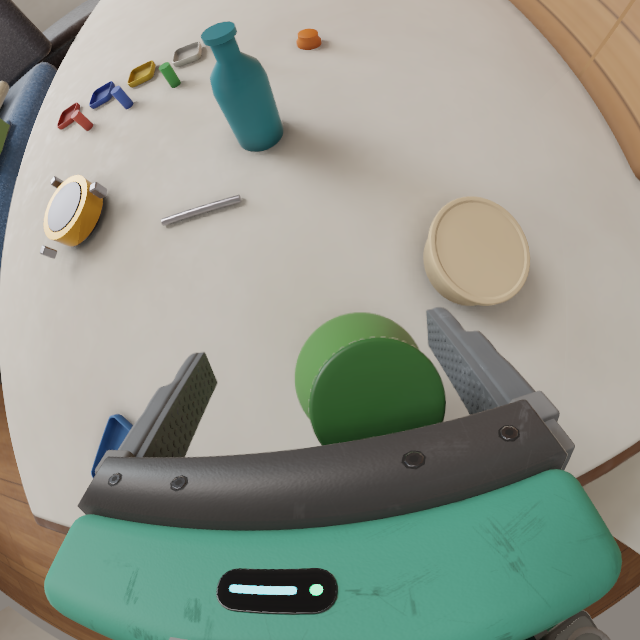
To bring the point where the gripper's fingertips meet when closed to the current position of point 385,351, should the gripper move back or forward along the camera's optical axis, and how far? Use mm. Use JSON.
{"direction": "back", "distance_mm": 79}

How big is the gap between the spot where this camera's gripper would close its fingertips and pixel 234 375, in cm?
21.4

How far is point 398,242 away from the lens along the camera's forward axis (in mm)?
338

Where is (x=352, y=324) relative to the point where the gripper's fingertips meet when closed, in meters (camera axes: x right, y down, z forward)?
(0.017, -0.012, -0.006)

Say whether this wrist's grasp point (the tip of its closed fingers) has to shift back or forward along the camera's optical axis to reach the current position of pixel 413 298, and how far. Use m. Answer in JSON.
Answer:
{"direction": "forward", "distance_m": 0.179}

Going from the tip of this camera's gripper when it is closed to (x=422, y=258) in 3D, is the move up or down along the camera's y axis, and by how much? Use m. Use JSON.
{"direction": "up", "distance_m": 0.083}

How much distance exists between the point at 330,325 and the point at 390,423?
0.292 ft

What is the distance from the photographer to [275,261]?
0.347m

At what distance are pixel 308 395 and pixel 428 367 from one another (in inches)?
3.12

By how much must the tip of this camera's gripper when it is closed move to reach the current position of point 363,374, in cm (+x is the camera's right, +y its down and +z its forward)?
(1.2, -0.2, -8.0)

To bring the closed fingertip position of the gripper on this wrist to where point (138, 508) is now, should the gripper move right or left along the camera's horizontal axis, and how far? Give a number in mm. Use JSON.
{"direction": "left", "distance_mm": 37}

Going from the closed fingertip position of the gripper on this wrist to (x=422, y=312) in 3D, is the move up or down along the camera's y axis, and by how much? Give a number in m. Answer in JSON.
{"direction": "up", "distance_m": 0.022}

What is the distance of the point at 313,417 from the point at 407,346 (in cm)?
2.8

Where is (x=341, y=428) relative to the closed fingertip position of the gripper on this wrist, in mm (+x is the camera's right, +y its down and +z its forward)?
(7, 11, -81)

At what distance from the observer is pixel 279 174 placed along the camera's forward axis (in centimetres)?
35.9

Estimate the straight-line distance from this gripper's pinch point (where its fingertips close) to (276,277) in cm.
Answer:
20.8

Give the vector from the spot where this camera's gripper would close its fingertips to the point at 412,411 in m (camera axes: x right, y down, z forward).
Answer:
(0.024, 0.008, -0.082)

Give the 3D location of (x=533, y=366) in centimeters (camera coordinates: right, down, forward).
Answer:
(25.4, 5.5, 31.0)

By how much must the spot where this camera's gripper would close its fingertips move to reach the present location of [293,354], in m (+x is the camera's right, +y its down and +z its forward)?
(-0.026, 0.023, 0.183)

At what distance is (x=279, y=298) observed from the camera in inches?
13.50
